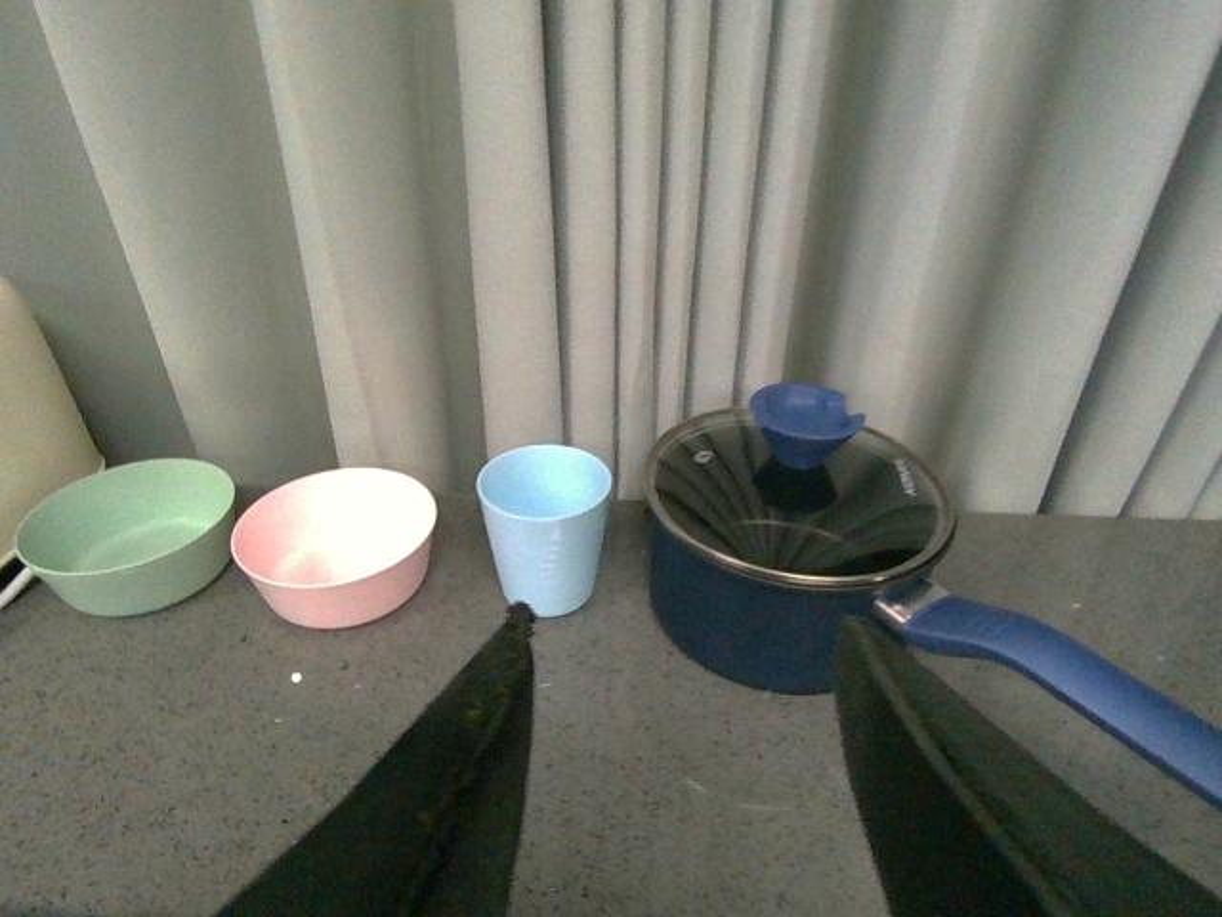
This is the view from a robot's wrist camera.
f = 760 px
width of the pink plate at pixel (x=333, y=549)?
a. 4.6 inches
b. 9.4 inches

a

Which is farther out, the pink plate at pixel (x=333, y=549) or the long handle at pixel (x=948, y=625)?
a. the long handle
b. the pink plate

b

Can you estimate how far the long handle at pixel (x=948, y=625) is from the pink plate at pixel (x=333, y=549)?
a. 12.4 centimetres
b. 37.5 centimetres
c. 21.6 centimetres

b

